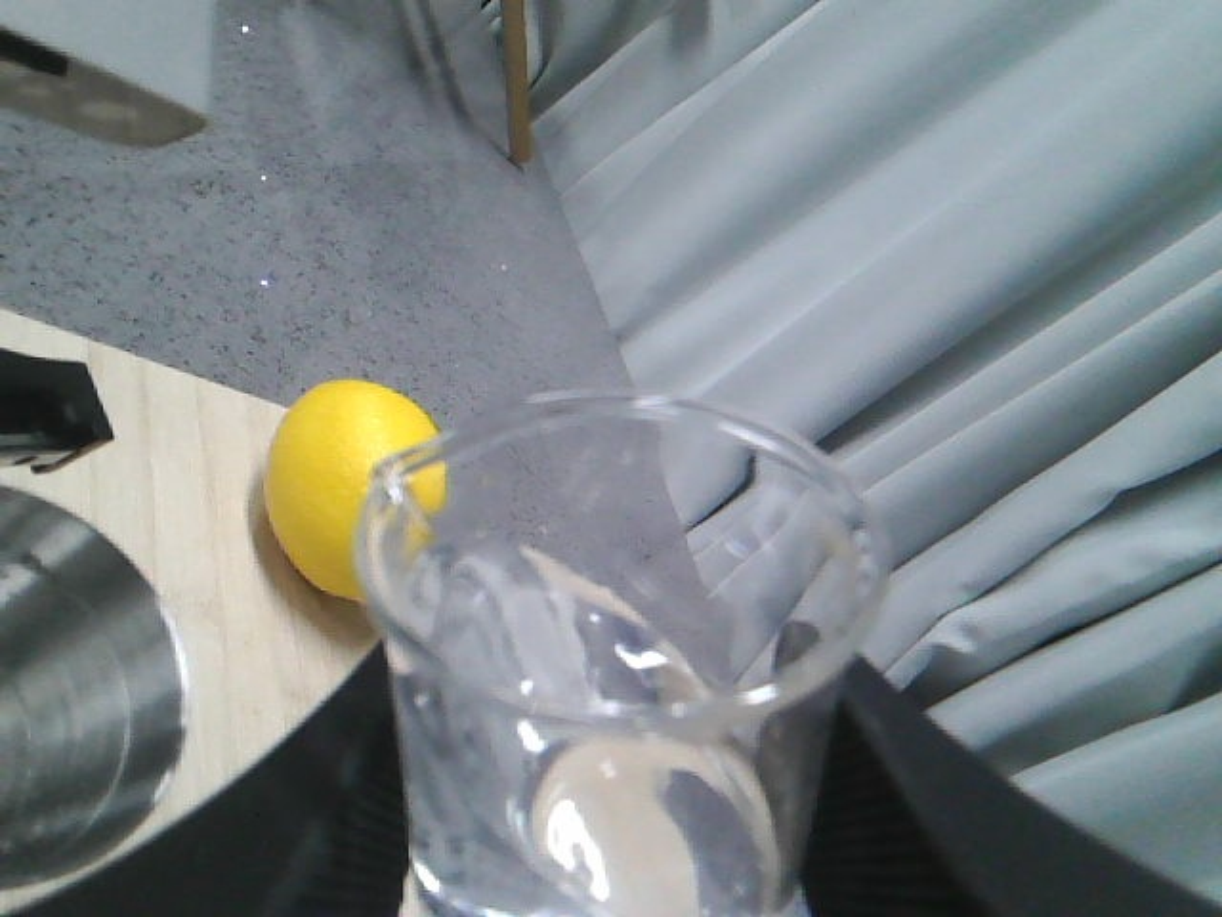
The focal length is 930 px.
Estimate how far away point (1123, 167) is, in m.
0.580
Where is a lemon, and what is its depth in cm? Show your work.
Location: (346, 425)
Opposite edges: (294, 564), (378, 384)
Span in pixels = √((378 − 294)² + (564 − 384)²) = 199 px
Actual span ≈ 7.1 cm
Depth = focal length × actual span ÷ span in pixels = 930 × 7.1 ÷ 199 = 33.2 cm
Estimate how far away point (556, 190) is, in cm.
90.1
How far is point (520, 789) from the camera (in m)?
0.070
